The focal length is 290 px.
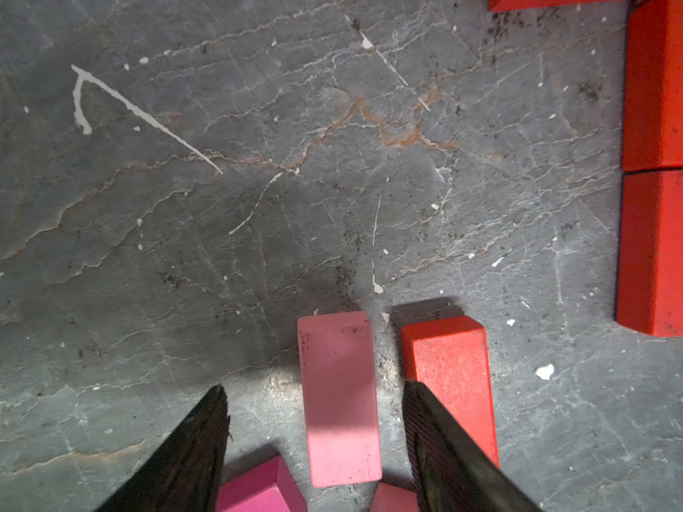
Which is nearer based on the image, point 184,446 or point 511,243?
point 184,446

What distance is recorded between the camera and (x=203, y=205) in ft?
0.368

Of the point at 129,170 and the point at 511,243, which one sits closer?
the point at 129,170

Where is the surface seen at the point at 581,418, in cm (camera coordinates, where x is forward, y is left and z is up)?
(14.1, -10.7, -6.9)

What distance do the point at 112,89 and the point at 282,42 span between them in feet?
0.229

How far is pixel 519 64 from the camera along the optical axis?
121mm

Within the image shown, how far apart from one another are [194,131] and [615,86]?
175mm

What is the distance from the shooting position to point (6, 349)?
10.9 centimetres

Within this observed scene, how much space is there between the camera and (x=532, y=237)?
129mm

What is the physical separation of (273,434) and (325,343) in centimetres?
5.2

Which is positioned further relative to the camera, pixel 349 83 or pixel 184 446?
pixel 349 83

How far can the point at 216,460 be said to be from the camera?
82 millimetres

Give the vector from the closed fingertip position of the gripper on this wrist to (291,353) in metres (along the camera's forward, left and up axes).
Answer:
(0.027, 0.013, 0.008)

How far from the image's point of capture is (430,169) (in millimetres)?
121

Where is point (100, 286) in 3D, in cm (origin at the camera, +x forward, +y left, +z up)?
(11.1, 10.1, -1.2)

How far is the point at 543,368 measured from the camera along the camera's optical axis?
0.137 metres

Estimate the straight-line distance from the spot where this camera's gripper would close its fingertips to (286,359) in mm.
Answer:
31

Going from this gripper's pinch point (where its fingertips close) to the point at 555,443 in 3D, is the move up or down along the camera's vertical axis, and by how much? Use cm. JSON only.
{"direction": "down", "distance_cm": 3.2}

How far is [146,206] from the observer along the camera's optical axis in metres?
0.110

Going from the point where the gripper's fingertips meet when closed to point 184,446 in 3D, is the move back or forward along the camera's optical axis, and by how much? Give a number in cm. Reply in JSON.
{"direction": "back", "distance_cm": 3.0}

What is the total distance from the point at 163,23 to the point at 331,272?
11.4cm

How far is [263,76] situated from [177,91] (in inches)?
1.37

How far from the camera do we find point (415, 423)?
3.21 inches

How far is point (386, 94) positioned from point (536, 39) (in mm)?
65

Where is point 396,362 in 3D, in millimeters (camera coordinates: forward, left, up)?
(129, -23, -43)
